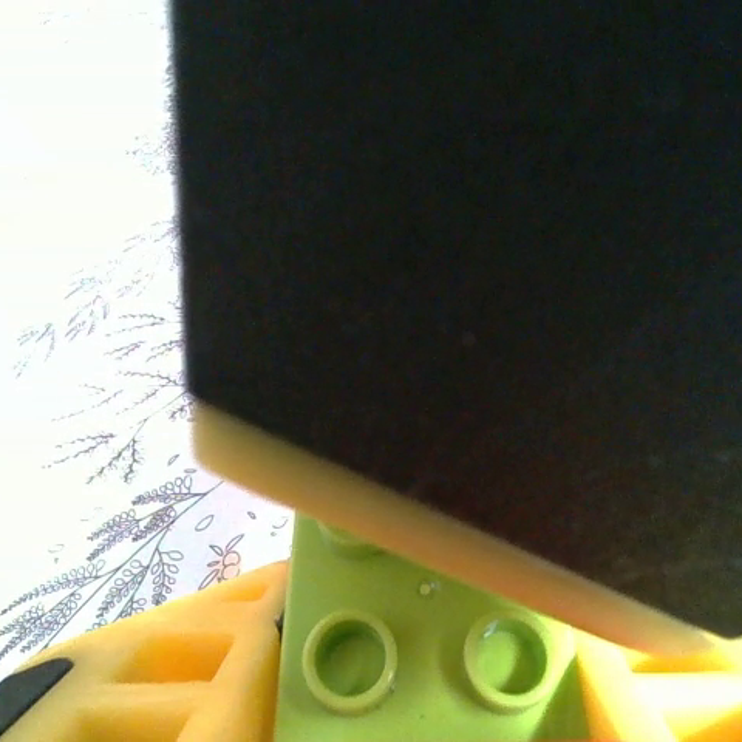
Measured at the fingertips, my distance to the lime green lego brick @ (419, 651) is 1.0 inches.
